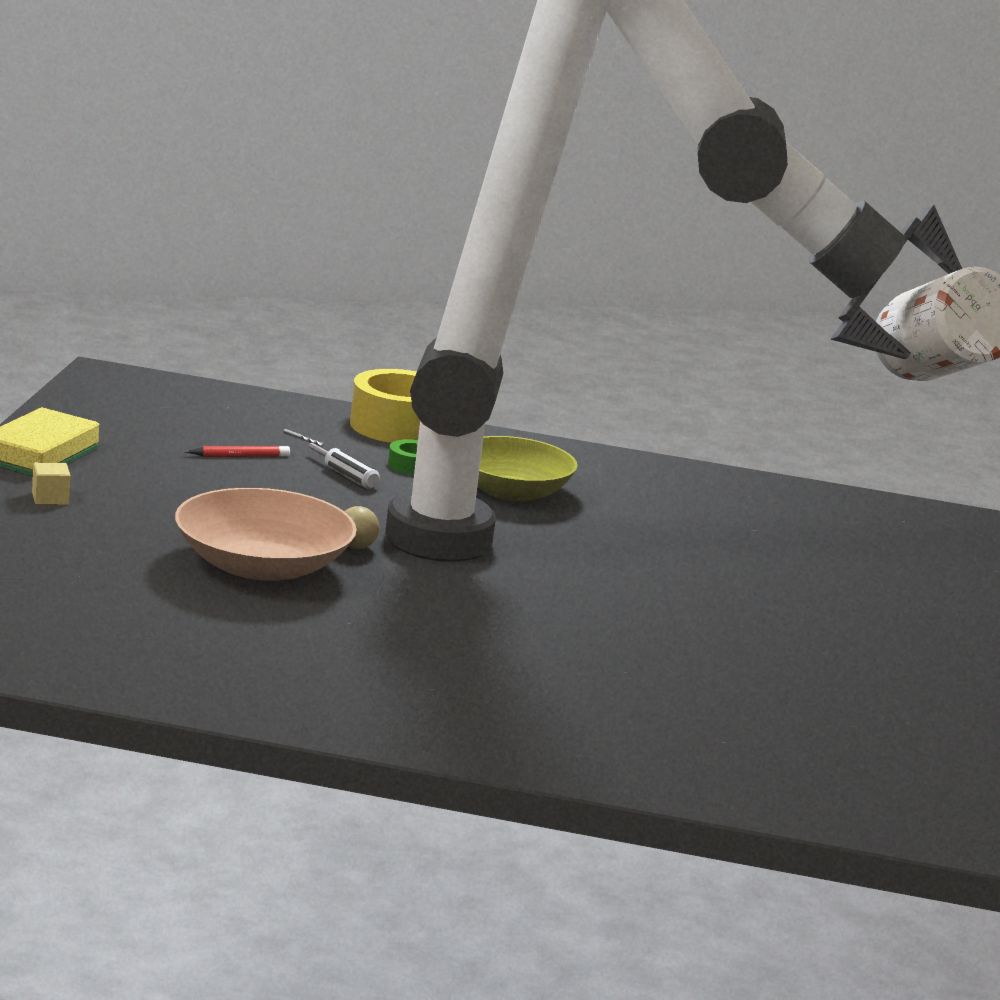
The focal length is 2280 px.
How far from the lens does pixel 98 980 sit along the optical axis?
9.156 feet

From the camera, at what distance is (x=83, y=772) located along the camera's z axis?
10.703 ft

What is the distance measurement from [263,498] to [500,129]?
1.345ft

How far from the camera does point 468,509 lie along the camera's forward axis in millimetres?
2148

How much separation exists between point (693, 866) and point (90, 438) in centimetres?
130.1

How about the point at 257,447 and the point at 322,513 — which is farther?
the point at 257,447

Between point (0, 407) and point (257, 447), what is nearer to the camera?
point (257, 447)

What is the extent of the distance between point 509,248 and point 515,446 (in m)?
0.368

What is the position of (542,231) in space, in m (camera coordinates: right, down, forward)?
(0.105, -0.666, 5.667)

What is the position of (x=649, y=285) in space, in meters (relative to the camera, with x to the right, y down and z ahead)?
(0.380, -0.546, 5.812)

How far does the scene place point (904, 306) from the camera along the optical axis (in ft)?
6.737

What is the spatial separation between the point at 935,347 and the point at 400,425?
0.634 meters

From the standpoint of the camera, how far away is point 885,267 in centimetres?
201.1

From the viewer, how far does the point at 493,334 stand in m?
2.077

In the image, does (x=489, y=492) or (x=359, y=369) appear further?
(x=359, y=369)

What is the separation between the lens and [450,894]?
3.075m

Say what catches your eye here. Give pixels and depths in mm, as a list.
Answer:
- bowl [264,531]: 2124 mm

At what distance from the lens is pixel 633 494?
2.359 metres
